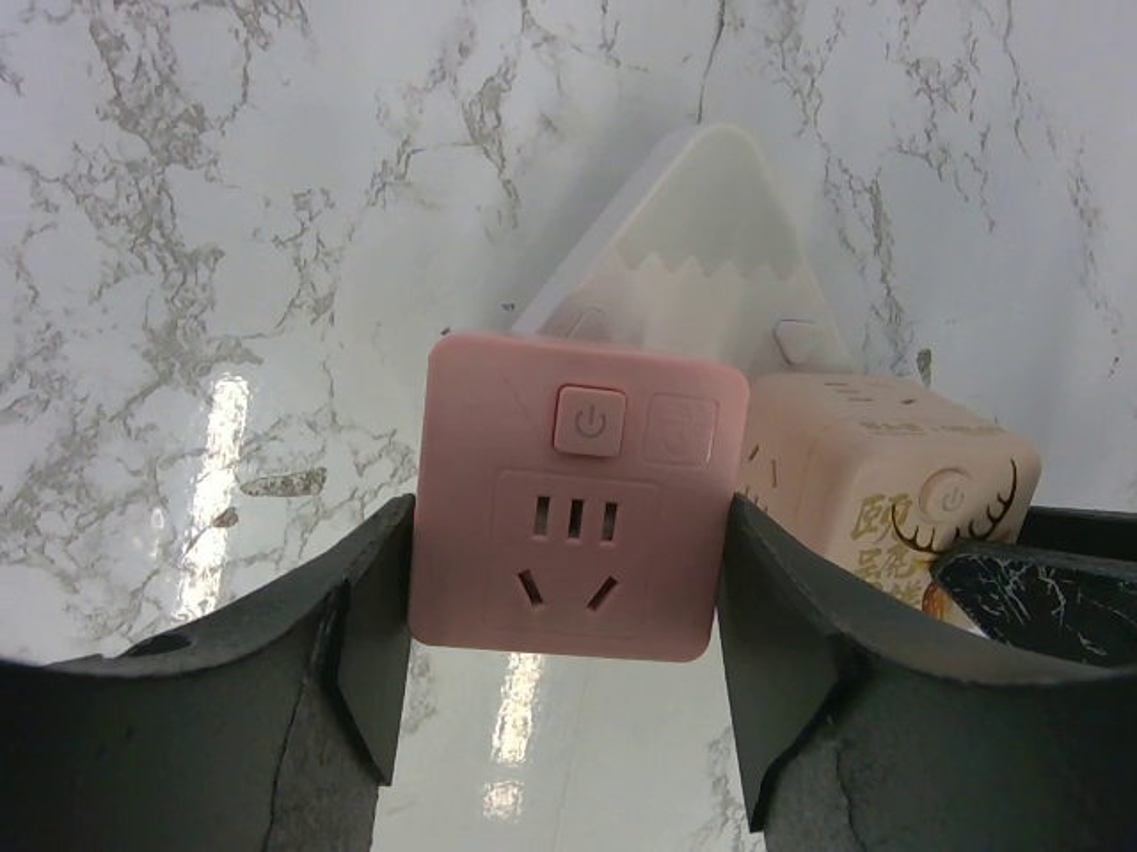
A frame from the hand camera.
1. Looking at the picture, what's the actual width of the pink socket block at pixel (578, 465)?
5.6 centimeters
